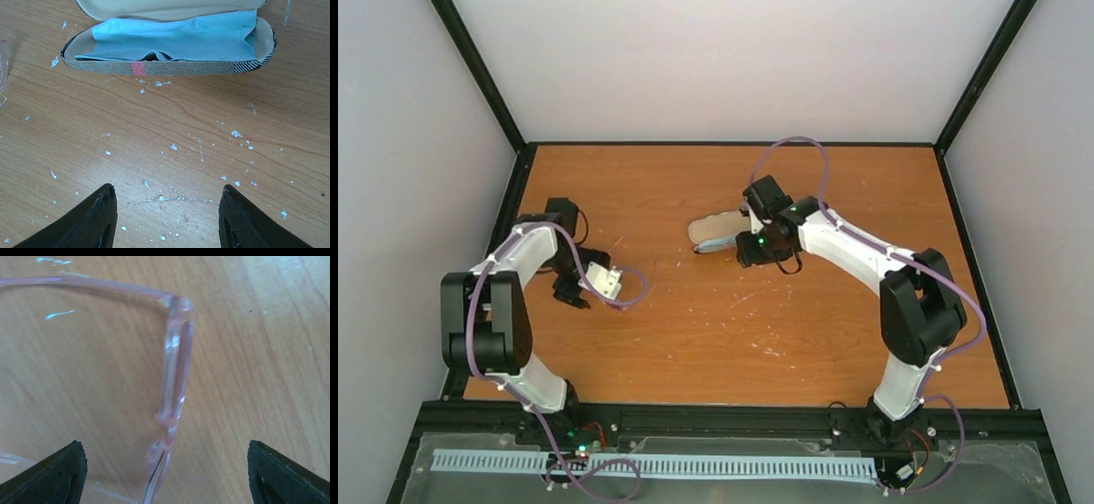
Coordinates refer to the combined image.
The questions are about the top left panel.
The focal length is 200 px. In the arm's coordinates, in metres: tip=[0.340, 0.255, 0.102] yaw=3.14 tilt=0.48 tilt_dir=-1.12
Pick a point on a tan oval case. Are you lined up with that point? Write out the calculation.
Tan oval case: at (170, 69)
Where the gripper would land: (190, 153)
Offset right in the picture: about -0.008 m
Offset up in the picture: about 0.065 m
Picture right, in the arm's axes = (cos(yaw), sin(yaw)) = (cos(3.14), sin(3.14)) = (-1.000, 0.002)
Picture up, in the arm's axes = (-sin(yaw), cos(yaw)) = (-0.002, -1.000)
Move = offset right * picture right + offset up * picture up = -0.008 * (-1.000, 0.002) + 0.065 * (-0.002, -1.000) = (0.008, -0.065) m
Target = tip + move = (0.340, 0.255) + (0.008, -0.065) = (0.348, 0.190) m
Length of the move = sqrt(0.008^2 + (-0.065)^2) = 0.065 m
Lined up (within 0.02 m)? 0.065 >= 0.02, so no
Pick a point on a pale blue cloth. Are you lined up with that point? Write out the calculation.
Pale blue cloth: at (175, 36)
Where the gripper would land: (190, 153)
Offset right in the picture: about -0.010 m
Offset up in the picture: about 0.100 m
Picture right, in the arm's axes = (cos(yaw), sin(yaw)) = (cos(3.14), sin(3.14)) = (-1.000, 0.002)
Picture up, in the arm's axes = (-sin(yaw), cos(yaw)) = (-0.002, -1.000)
Move = offset right * picture right + offset up * picture up = -0.010 * (-1.000, 0.002) + 0.100 * (-0.002, -1.000) = (0.010, -0.100) m
Target = tip + move = (0.340, 0.255) + (0.010, -0.100) = (0.350, 0.155) m
Length of the move = sqrt(0.010^2 + (-0.100)^2) = 0.100 m
Lined up (within 0.02 m)? 0.100 >= 0.02, so no
